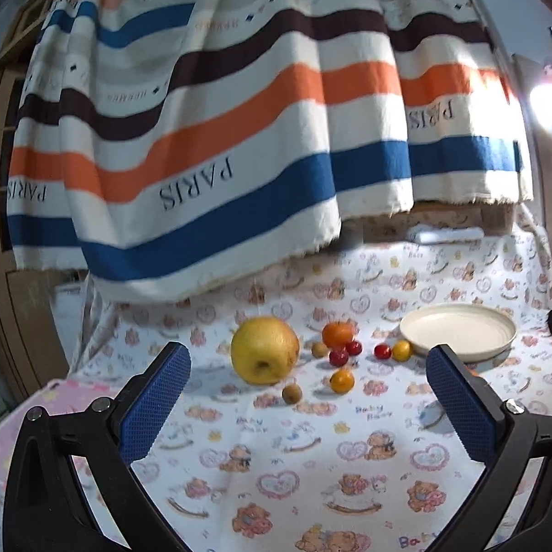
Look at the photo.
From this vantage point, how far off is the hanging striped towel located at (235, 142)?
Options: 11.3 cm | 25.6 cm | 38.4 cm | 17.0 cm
38.4 cm
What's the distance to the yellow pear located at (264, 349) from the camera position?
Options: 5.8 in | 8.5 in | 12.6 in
12.6 in
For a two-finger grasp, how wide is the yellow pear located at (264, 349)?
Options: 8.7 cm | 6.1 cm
8.7 cm
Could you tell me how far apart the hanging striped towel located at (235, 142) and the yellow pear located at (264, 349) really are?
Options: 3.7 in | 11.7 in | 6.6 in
11.7 in
